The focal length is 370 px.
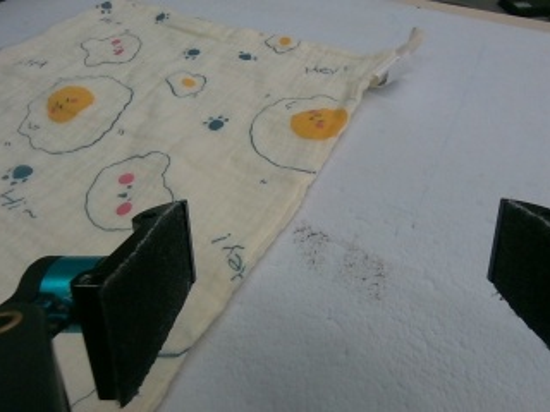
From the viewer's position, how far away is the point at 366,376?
137 millimetres

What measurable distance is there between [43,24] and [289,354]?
38.4 centimetres

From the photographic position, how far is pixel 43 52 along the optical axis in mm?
325

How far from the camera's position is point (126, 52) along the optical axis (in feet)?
1.037

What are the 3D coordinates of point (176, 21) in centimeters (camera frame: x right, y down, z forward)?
(-9.1, -17.1, 35.1)

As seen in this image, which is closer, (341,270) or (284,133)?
(341,270)

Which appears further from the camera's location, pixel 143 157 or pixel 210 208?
pixel 143 157

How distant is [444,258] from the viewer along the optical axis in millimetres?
167

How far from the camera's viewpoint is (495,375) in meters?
0.133

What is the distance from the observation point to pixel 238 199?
0.200 meters

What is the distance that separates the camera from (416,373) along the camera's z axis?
136mm

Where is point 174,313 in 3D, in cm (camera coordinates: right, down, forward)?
(-2.4, 2.6, 9.2)

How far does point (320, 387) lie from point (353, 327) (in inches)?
1.05

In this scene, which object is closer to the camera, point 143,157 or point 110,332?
point 110,332

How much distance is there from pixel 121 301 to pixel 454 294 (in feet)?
0.449

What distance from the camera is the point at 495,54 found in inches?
11.13

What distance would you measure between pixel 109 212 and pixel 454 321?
173 mm
